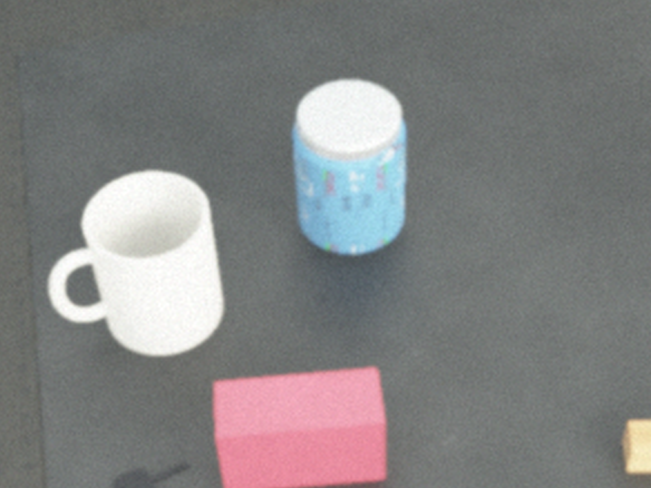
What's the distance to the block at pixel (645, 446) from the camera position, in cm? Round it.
84 cm.
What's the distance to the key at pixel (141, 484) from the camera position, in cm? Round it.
86 cm.
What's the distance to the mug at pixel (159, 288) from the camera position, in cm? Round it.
89 cm.
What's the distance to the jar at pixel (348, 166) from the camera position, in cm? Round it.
93 cm.
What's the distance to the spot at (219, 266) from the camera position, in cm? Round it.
100 cm.
